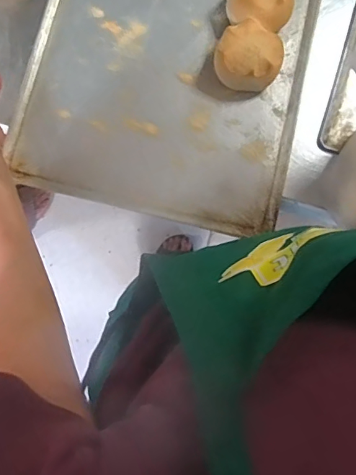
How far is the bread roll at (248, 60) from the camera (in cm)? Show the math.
Edge pixels: (248, 19), (248, 93)
Real size ≈ 8.7 cm
Size in pixels = 93 - 19 = 74 px
Focal length ≈ 460 px
Distance from the camera = focal length · real size / size in pixels = 460 · 8.7 / 74 = 54.1 cm
